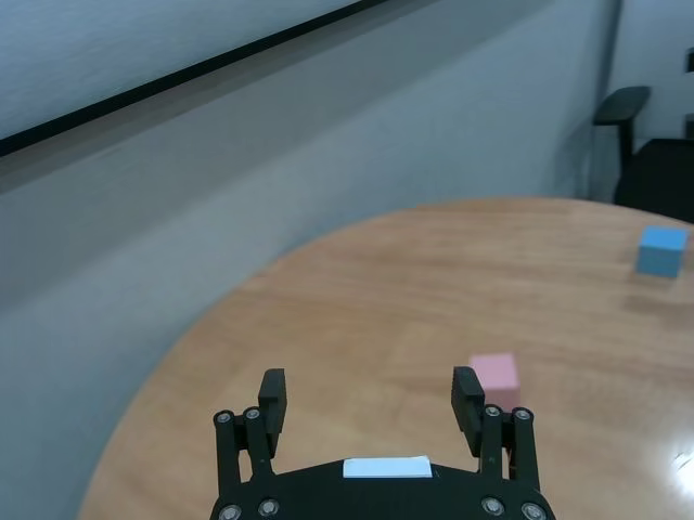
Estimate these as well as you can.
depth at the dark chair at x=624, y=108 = 103 centimetres
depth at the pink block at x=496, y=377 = 29 centimetres
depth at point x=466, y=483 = 10 centimetres
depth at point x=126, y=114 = 41 centimetres
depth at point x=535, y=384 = 31 centimetres
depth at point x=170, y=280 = 48 centimetres
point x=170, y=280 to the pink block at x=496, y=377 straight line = 36 centimetres
